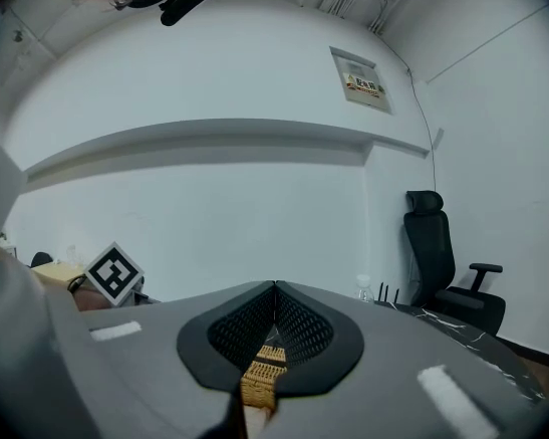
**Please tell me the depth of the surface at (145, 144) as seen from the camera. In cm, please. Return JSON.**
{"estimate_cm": 61.2}

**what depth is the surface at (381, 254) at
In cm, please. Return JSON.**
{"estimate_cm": 77.1}

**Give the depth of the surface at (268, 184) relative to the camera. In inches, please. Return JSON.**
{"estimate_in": 29.6}

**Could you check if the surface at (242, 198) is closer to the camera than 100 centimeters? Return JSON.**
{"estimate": true}

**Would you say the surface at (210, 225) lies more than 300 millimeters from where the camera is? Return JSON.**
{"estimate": true}

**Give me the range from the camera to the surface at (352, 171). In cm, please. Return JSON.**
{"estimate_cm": 83.9}

